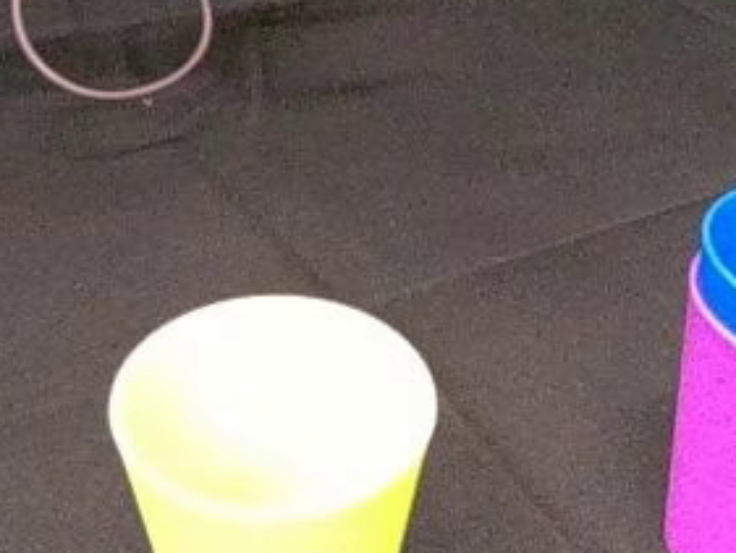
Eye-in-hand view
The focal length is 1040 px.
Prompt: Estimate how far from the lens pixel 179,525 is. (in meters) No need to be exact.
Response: 0.18

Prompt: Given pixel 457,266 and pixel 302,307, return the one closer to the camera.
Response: pixel 302,307

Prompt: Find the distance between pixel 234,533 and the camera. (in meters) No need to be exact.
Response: 0.18

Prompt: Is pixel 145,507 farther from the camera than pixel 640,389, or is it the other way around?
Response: pixel 640,389

